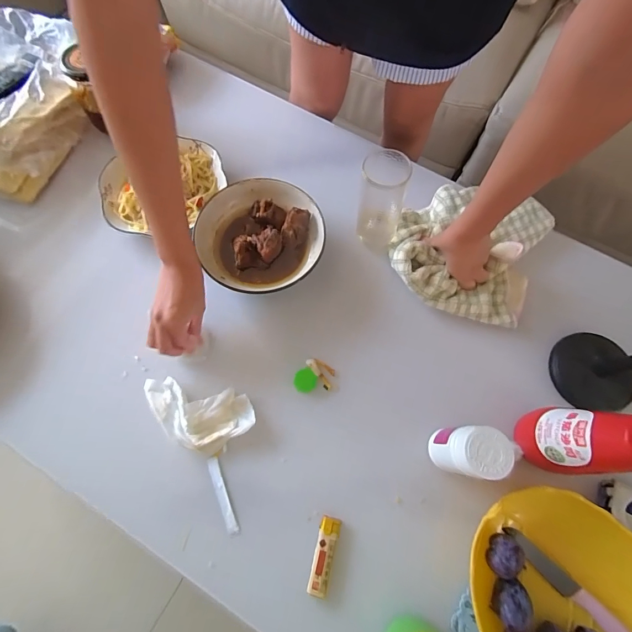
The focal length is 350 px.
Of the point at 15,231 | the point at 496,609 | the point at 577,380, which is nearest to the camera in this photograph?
the point at 496,609

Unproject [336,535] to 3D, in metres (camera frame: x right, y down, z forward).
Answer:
(0.025, 0.261, 0.420)

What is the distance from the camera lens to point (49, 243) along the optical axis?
0.658 meters

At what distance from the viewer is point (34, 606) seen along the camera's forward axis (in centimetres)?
78.3

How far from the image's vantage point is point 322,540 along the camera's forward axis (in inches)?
16.46

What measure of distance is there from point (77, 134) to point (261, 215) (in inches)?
13.74

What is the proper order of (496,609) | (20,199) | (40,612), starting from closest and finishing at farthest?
(496,609), (20,199), (40,612)

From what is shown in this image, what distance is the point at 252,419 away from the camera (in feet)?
1.495

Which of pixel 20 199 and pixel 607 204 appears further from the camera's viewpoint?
pixel 607 204

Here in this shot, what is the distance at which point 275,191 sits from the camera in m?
0.542

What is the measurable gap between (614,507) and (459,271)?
0.341 meters

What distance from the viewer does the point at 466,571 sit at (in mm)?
419

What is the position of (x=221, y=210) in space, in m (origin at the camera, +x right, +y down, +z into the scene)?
(-0.144, -0.162, 0.540)

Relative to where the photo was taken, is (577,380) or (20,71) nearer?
(577,380)

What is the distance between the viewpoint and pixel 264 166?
76.5 cm

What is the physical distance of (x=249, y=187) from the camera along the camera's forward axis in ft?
1.808

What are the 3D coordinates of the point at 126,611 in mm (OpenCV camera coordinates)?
(-415, 650, 775)

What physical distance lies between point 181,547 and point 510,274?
1.891ft

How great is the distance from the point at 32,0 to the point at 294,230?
106.7 cm

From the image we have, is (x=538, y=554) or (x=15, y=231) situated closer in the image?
(x=538, y=554)

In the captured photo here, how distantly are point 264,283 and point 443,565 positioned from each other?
1.397 ft

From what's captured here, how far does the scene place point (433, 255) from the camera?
1.728ft

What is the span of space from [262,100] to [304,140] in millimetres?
113
